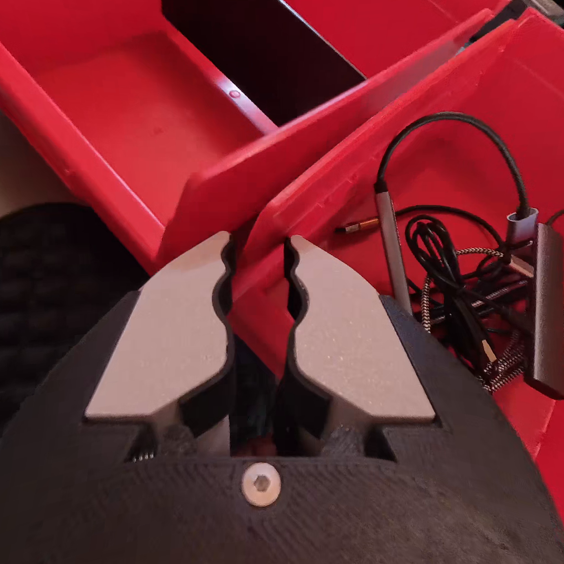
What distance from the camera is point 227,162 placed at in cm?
10.3

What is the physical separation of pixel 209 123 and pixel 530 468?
248 mm

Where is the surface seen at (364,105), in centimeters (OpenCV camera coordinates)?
(3.8, -8.2, 14.8)

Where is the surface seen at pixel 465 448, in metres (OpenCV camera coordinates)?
(0.032, 0.029, 0.063)

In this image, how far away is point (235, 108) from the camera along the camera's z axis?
0.805ft

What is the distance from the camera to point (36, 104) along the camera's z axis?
5.26 inches

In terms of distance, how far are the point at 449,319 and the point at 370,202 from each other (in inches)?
3.87

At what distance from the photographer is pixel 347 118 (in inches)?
5.72

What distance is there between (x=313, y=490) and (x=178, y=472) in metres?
0.021

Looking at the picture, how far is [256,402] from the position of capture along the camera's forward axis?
0.544 ft

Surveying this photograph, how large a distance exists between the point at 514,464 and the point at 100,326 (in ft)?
0.296

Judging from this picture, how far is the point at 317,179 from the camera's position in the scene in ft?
0.407

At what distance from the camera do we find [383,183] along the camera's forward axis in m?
0.182

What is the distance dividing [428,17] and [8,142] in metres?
0.312

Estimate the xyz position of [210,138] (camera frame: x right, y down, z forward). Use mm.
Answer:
(-52, -105, 229)

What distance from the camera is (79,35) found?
209 millimetres

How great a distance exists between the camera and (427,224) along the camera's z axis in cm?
21.2
